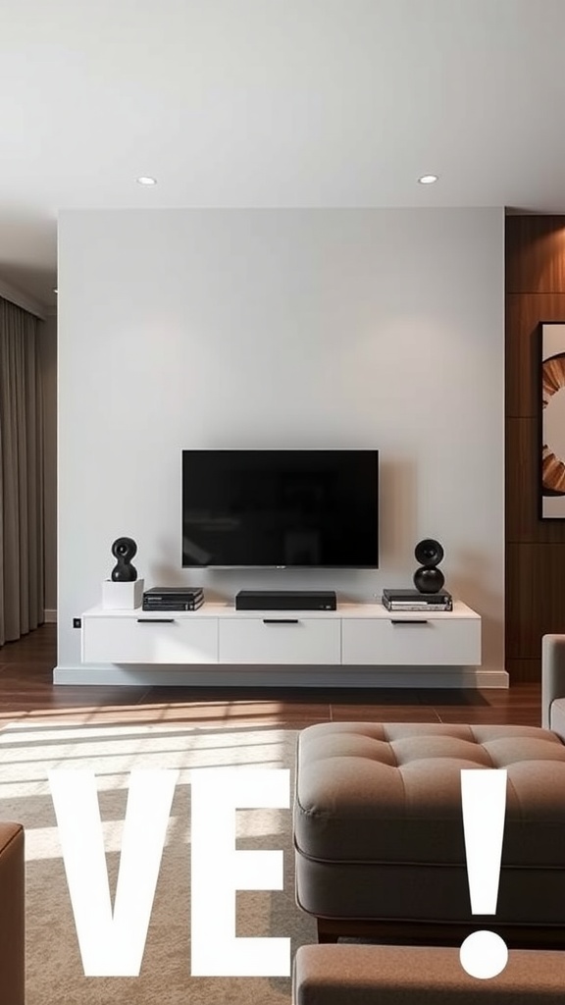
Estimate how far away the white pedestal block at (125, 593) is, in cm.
452.3
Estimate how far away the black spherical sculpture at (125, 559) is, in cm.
459.8
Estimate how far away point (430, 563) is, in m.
4.58
